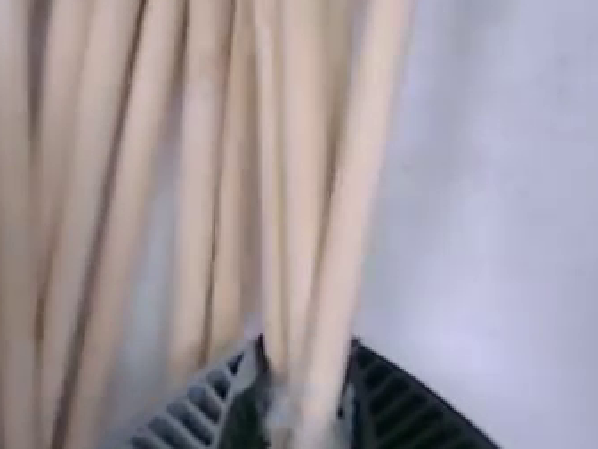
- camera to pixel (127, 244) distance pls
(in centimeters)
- 12.7 centimeters.
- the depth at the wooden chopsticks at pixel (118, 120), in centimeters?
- 12.1 centimeters.
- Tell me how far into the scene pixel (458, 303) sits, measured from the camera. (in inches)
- 5.2 inches.
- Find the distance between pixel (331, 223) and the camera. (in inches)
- 4.4 inches.
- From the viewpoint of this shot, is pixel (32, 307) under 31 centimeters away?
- Yes.
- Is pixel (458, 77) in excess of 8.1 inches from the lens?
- No.
